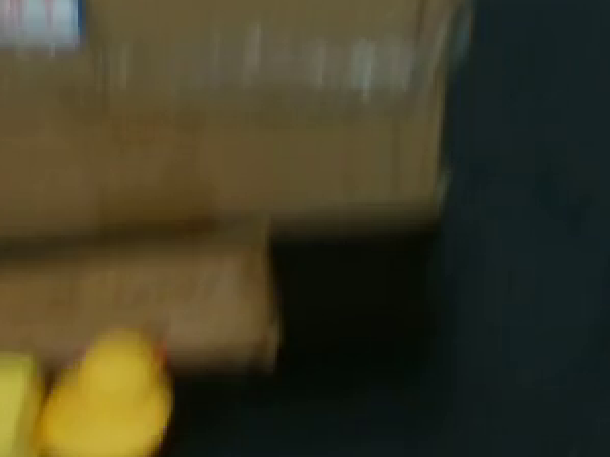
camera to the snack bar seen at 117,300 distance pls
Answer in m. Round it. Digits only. 0.52
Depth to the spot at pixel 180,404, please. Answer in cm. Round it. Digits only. 50
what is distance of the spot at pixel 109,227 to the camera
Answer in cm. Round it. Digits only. 54
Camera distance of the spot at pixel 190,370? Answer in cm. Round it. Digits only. 51
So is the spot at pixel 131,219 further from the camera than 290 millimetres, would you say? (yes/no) Yes.
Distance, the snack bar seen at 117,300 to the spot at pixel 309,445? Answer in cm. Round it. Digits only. 10
